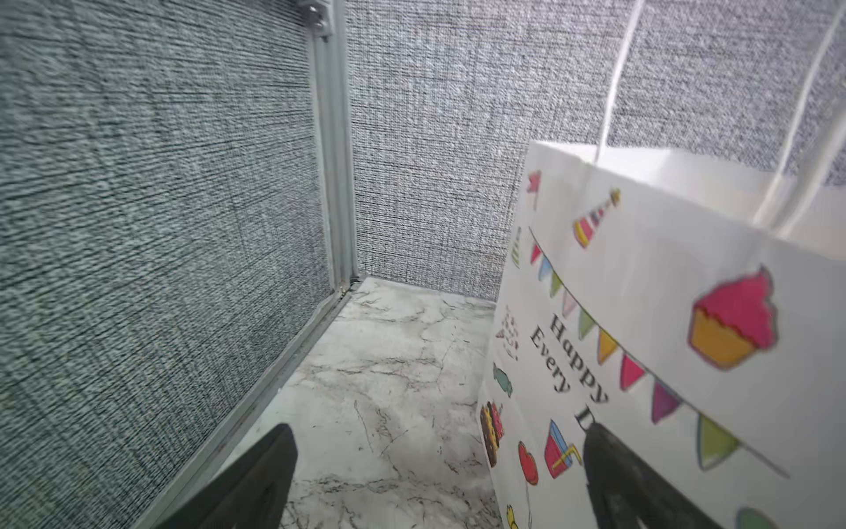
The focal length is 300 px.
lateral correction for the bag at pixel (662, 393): Right
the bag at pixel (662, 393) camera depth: 10 cm
